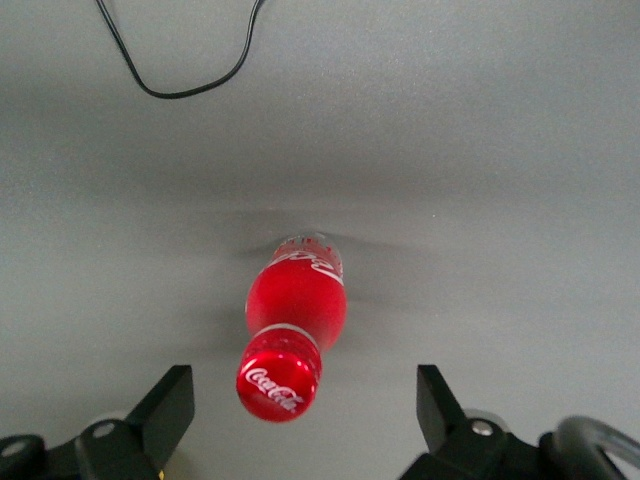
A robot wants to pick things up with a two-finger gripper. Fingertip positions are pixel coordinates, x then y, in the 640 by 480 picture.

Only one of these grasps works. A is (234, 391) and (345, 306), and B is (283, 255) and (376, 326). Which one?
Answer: A

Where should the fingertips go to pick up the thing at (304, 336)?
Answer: [[222, 333], [347, 361]]

